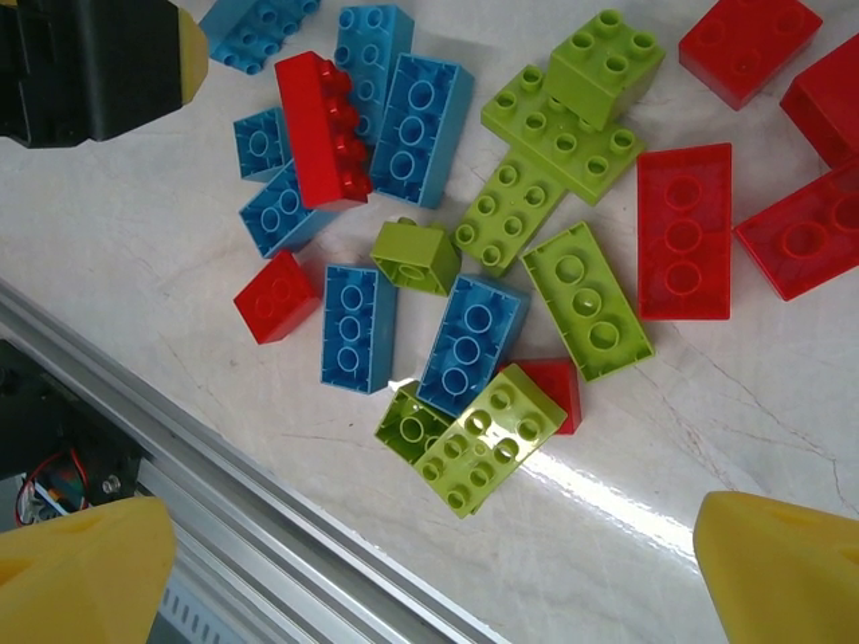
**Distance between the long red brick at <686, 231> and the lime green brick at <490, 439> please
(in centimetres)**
11.1 cm

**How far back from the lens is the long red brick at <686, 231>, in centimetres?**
19.7 cm

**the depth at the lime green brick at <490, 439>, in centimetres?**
21.7 cm

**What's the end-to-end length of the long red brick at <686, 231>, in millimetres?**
63 mm

